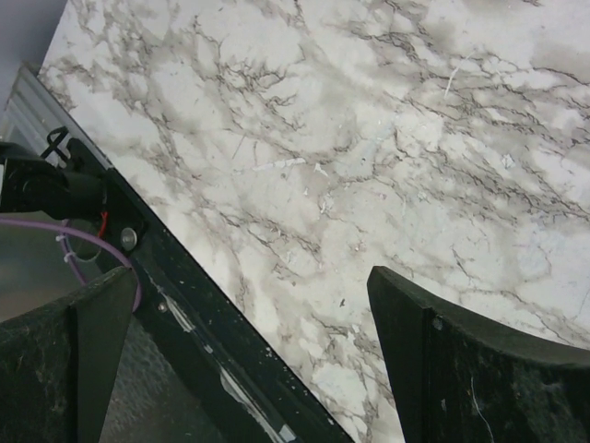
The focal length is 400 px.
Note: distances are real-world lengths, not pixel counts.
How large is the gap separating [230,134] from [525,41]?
0.911ft

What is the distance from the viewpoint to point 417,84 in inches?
13.76

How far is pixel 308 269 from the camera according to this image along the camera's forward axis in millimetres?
399

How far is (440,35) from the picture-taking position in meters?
0.340

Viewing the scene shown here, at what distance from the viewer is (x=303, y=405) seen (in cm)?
40.4

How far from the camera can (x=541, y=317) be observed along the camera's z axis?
31.2 centimetres

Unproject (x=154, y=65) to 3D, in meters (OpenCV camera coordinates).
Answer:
(-0.176, -0.196, 0.488)

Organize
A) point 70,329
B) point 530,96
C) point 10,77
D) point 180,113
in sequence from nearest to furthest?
1. point 70,329
2. point 530,96
3. point 180,113
4. point 10,77

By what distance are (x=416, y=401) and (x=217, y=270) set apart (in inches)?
14.39

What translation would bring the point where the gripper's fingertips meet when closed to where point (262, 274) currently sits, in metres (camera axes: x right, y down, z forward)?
(-0.018, 0.037, 0.275)

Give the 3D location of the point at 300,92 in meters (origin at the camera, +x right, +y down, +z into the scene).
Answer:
(0.005, -0.128, 0.399)

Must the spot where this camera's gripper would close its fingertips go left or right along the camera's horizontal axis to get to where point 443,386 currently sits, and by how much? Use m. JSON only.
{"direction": "right", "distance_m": 0.050}

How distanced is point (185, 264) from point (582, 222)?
383mm

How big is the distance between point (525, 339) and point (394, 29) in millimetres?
336

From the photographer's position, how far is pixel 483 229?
329 millimetres

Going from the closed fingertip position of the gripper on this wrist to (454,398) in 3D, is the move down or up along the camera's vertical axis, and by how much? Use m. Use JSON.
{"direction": "down", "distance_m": 0.018}

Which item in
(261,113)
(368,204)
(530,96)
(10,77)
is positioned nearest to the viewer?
(530,96)

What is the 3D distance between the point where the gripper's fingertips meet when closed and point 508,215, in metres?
0.252

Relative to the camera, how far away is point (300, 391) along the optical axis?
40.7 cm

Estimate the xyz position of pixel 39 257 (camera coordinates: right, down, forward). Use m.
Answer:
(-0.413, 0.059, 0.612)

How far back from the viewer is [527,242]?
31.5 cm

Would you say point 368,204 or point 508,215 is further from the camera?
point 368,204

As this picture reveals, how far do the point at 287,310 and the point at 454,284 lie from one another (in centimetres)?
16.2

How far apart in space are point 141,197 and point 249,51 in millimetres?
226

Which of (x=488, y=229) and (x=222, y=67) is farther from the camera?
(x=222, y=67)

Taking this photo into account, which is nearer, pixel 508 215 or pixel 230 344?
pixel 508 215

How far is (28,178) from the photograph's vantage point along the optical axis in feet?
1.345
